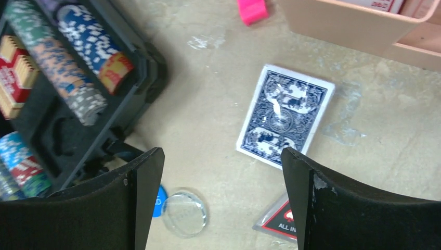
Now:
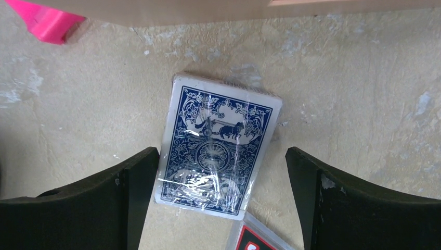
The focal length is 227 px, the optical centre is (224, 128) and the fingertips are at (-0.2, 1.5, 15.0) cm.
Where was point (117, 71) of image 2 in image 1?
[269, 53]
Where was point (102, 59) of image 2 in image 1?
[264, 43]
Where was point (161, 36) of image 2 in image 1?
[307, 43]
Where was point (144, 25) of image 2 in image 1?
[300, 32]
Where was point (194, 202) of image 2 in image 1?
[263, 153]
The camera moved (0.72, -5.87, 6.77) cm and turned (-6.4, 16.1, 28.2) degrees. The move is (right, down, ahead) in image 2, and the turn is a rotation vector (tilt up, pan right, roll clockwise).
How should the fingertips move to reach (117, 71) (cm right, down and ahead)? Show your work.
Same point in image 1: (269, 53)
Lens distortion: small
Without the rotation = (269, 53) rotated by (6.4, -16.1, -28.2) degrees = (158, 26)
Parallax in y = 26 − 71 = -45 px
Pixels from centre = 26 − 128 = -102 px
Depth = (focal length × move down − pixels from centre × move ahead) ÷ parallax = (227 × (-5.87) − (-102) × 6.77) ÷ (-45) = (-1332.49 − (-690.54)) ÷ (-45) = -641.95 ÷ (-45) = 14.3 cm
Right of the camera = (x − centre x) × depth ÷ focal length = (117 − 224) × 14.3 ÷ 227 = -6.7 cm
Down from the camera = (y − centre y) × depth ÷ focal length = (71 − 128) × 14.3 ÷ 227 = -3.6 cm
Offset = (right, down, depth) − fingertips = (-6.7, -3.6, 14.3) − (-0.2, 1.5, 15.0) = (-6.5, -5.1, -0.7) cm
Between the fingers? no
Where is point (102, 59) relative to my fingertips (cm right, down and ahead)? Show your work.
Same point in image 1: (264, 43)
Lens distortion: small
Without the rotation = (264, 43) rotated by (6.4, -16.1, -28.2) degrees = (148, 18)
Parallax in x = 148 − 102 = 46 px
Pixels from centre = 148 − 224 = -76 px
Depth = (focal length × move right − pixels from centre × move ahead) ÷ parallax = (227 × 0.72 − (-76) × 6.77) ÷ 46 = (163.44 − (-514.52)) ÷ 46 = 677.96 ÷ 46 = 14.7 cm
Right of the camera = (x − centre x) × depth ÷ focal length = (102 − 224) × 14.7 ÷ 227 = -7.9 cm
Down from the camera = (y − centre y) × depth ÷ focal length = (59 − 128) × 14.7 ÷ 227 = -4.5 cm
Offset = (right, down, depth) − fingertips = (-7.9, -4.5, 14.7) − (-0.2, 1.5, 15.0) = (-7.7, -6.0, -0.3) cm
Between the fingers? no
